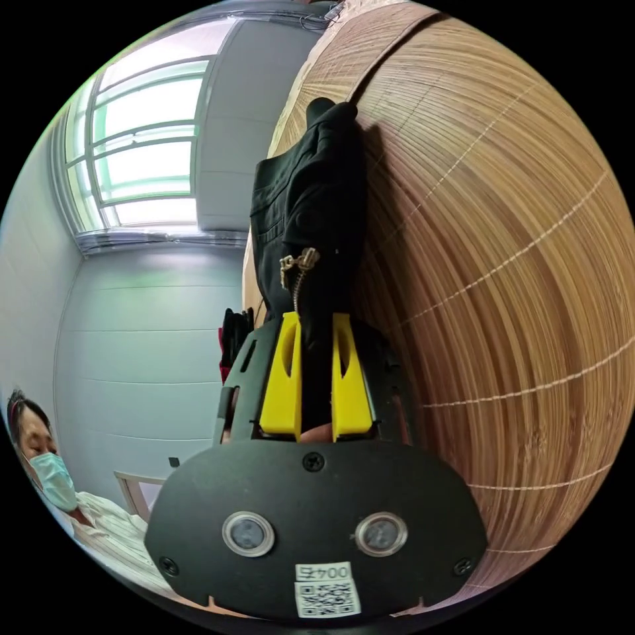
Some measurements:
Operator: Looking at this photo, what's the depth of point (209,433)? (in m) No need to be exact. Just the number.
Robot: 1.5
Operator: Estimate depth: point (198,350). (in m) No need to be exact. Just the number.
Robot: 1.7
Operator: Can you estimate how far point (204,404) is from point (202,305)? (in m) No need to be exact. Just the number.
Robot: 1.1
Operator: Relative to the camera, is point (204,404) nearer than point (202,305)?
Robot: Yes
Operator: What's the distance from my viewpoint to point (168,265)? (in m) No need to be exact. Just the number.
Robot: 1.8
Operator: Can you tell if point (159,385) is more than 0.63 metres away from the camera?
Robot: Yes
